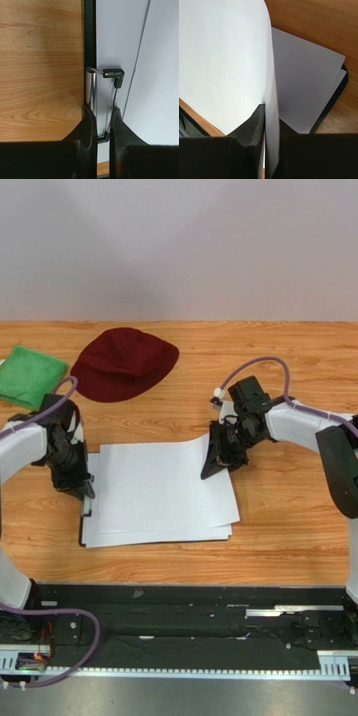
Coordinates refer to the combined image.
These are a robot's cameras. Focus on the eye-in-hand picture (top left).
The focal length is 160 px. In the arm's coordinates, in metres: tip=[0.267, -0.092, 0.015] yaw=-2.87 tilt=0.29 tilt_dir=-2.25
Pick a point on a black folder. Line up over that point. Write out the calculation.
Black folder: pixel (90, 33)
Going straight down, the gripper lands at: (102, 104)
Offset right in the picture ≈ -0.008 m
Offset up in the picture ≈ 0.071 m
Picture right, in the arm's axes = (cos(yaw), sin(yaw)) = (cos(-2.87), sin(-2.87)) = (-0.963, -0.268)
Picture up, in the arm's axes = (-sin(yaw), cos(yaw)) = (0.268, -0.963)
Move = offset right × picture right + offset up × picture up = -0.008 × (-0.963, -0.268) + 0.071 × (0.268, -0.963) = (0.027, -0.066) m
Target = tip + move = (0.267, -0.092) + (0.027, -0.066) = (0.294, -0.158) m
Distance to move = √(0.027² + (-0.066)²) = 0.071 m
Lined up already (within 0.02 m)? 0.071 ≥ 0.02, so no
